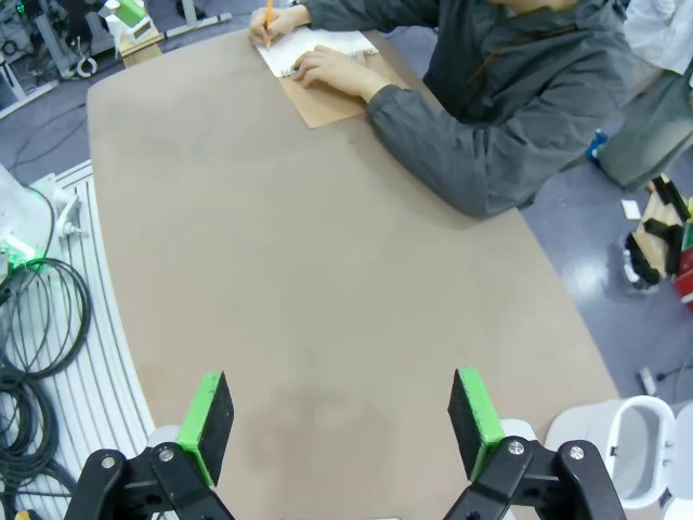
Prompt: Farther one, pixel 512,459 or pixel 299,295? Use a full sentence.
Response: Of pixel 512,459 and pixel 299,295, the more remote from the camera is pixel 299,295.

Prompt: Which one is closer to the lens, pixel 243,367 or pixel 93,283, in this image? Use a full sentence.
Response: Checking pixel 243,367 against pixel 93,283, the one with less depth is pixel 243,367.

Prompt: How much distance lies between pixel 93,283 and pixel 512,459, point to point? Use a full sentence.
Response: Measured in 3D, the distance from pixel 93,283 to pixel 512,459 is 723 millimeters.

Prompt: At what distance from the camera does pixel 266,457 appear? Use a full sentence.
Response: Judging by eye, pixel 266,457 is 414 millimeters from the camera.

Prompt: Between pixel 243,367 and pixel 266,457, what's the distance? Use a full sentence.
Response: Going straight from pixel 243,367 to pixel 266,457 covers 111 millimeters.

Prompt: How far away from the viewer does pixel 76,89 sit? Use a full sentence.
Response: The range from the camera to pixel 76,89 is 1676 millimeters.

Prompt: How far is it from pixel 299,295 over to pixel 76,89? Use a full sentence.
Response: The distance separating pixel 299,295 and pixel 76,89 is roughly 2153 millimeters.

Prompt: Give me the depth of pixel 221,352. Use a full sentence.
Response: The image puts pixel 221,352 at a depth of 455 millimeters.

